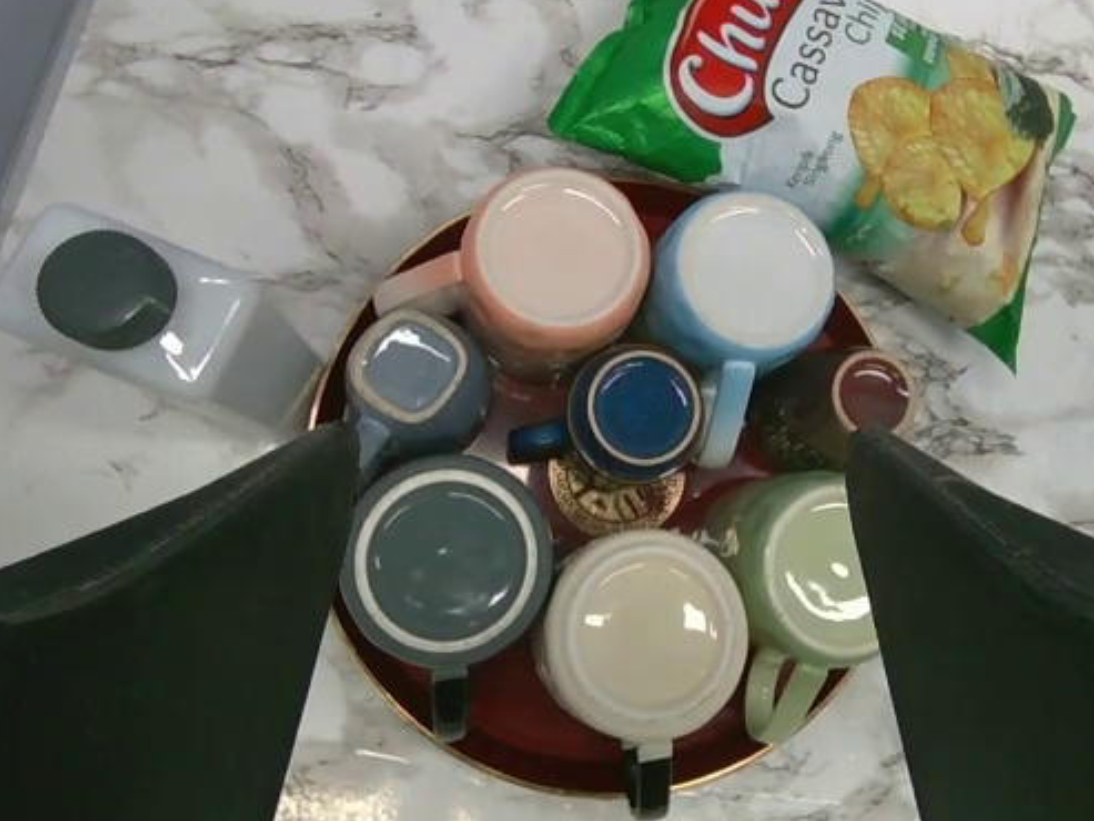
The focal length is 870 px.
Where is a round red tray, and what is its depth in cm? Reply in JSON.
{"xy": [502, 746], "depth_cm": 40.8}
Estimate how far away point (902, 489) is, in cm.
11.9
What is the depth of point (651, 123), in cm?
42.3
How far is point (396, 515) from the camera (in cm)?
34.3
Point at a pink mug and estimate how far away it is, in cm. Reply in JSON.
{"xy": [558, 258], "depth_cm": 37.5}
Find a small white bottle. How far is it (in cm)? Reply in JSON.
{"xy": [145, 316], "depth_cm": 26.3}
